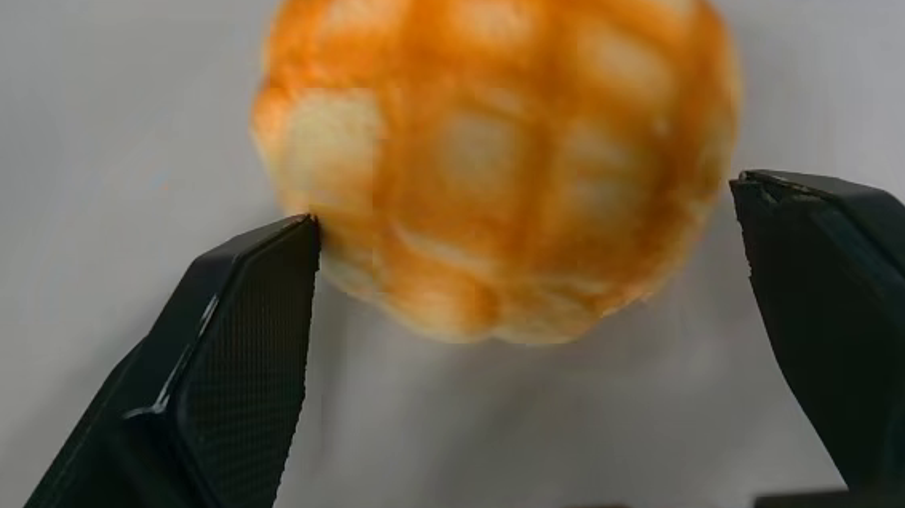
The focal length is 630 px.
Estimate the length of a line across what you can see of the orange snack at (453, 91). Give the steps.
Physical span ~ 7.6 cm
Edge pixels: (282, 6), (704, 217)
Span in the image = sqrt((704 - 282)**2 + (217 - 6)**2) = 472 px
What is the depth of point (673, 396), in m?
0.098
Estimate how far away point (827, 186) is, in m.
0.080
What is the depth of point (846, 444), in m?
0.070
